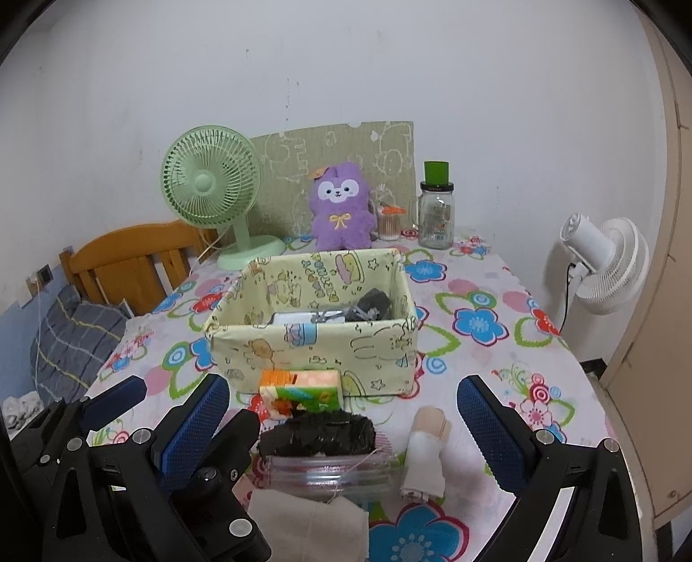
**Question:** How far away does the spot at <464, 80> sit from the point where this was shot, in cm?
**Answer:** 50.2 cm.

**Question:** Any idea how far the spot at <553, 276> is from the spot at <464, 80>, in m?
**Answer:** Best guess: 0.653 m.

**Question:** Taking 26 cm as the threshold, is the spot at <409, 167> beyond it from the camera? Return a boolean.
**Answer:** true

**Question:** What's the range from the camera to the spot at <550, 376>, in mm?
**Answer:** 244 mm, roughly.

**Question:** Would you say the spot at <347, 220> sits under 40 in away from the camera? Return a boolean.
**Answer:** true

